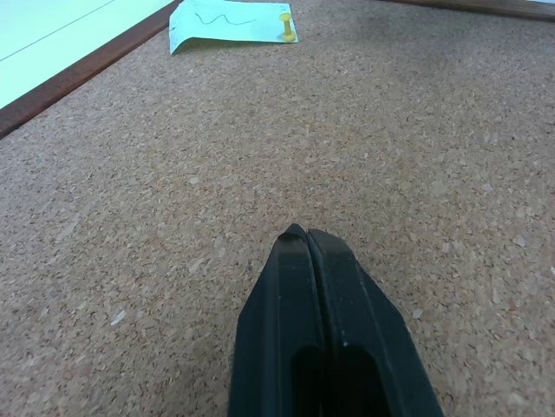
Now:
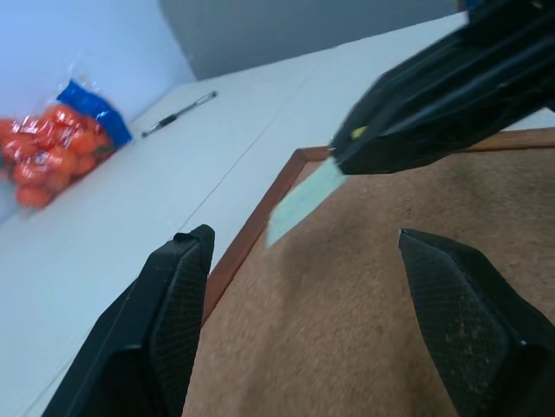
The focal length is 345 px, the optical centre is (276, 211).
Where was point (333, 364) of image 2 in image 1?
[195, 134]
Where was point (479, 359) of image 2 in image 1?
on the gripper
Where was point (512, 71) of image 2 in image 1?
moved
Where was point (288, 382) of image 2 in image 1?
[145, 143]
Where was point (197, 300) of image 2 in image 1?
on the gripper
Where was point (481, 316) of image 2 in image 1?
on the gripper
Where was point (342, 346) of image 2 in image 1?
[209, 122]
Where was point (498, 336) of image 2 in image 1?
on the gripper
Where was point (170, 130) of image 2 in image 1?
out of view
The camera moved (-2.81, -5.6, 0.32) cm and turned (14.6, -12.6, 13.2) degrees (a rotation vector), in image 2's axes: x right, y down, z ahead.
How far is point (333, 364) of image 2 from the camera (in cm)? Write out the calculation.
In image 1: (195, 134)
Lens distortion: small
Without the rotation = (195, 134) rotated by (-14.6, 12.6, -13.2) degrees = (268, 235)
Parallax in y = 235 − 364 = -129 px
Pixels from centre = 235 − 211 = 24 px
Depth = (focal length × move down − pixels from centre × move ahead) / parallax = (345 × (-5.6) − 24 × 0.32) / (-129) = (-1932 − 7.68) / (-129) = -1939.68 / (-129) = 15.0 cm
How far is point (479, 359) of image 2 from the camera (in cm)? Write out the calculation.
In image 1: it moves with the camera, so can't triangulate
Depth ≈ 6.4 cm
